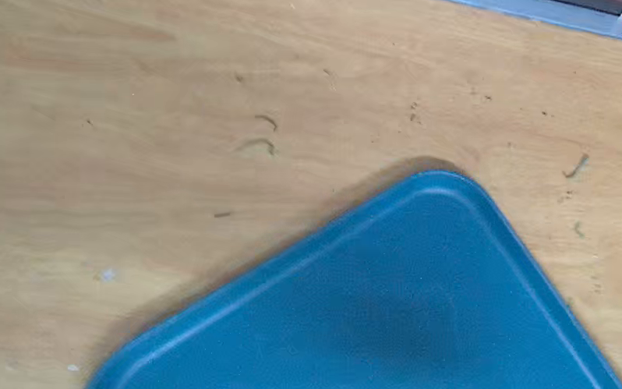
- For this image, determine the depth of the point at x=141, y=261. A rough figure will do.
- Depth: 29 cm.
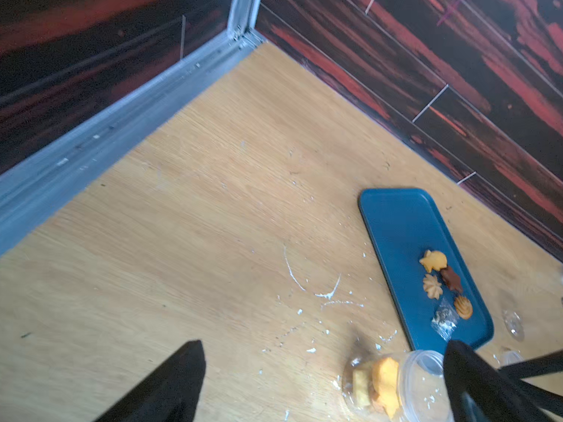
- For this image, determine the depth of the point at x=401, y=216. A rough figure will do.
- Depth: 48 cm.
